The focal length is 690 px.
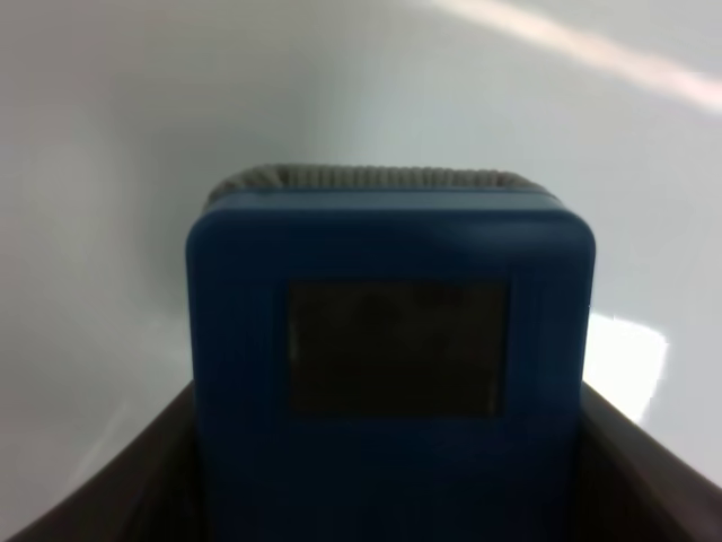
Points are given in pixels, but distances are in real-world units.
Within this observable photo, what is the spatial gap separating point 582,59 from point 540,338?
0.156 metres

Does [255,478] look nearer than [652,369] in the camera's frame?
Yes

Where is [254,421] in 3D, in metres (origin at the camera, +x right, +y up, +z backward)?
(-0.015, -0.021, -0.096)

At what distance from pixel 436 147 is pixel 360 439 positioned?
0.147 metres

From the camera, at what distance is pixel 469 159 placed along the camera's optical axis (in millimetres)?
231

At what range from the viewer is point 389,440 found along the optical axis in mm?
97

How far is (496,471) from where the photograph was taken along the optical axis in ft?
0.323

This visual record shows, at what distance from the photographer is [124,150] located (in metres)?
0.230

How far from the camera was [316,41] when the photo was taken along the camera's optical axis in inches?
8.67

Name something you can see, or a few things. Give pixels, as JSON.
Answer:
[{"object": "eraser", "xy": [389, 374]}]

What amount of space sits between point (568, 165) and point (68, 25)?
16.9 centimetres

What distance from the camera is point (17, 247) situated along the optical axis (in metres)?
0.239

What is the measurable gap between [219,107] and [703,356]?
192mm

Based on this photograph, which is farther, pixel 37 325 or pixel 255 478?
pixel 37 325

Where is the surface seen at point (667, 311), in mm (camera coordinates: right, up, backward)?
(108, -14, -247)

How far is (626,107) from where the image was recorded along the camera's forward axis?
0.226 metres

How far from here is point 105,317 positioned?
9.60 inches
